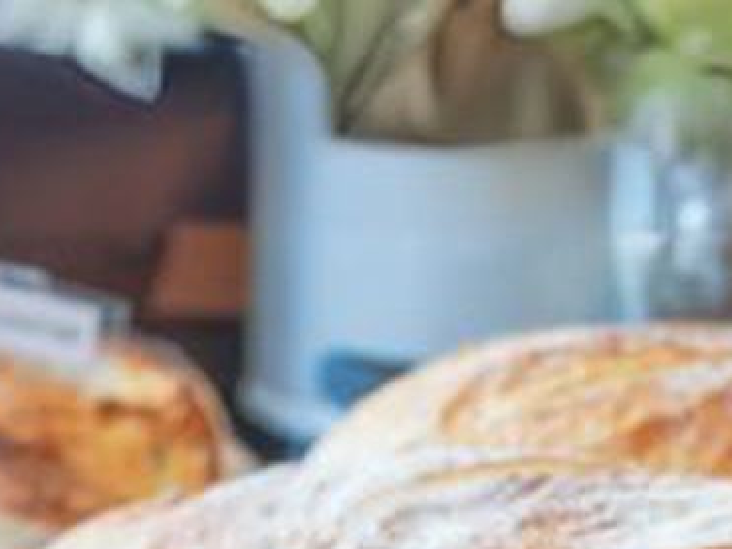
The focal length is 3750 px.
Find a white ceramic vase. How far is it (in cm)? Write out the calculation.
Pixel: (399, 246)
Edges: (252, 270), (606, 215)
Apparent size = sqrt((606 - 252)^2 + (270 - 215)^2) = 358 px
Actual size ≈ 11.8 cm
Depth = focal length * actual size / apparent size = 3750 * 11.8 / 358 = 123.6 cm
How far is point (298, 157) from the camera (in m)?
1.26
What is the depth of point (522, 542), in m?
0.86
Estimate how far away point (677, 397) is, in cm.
97.0
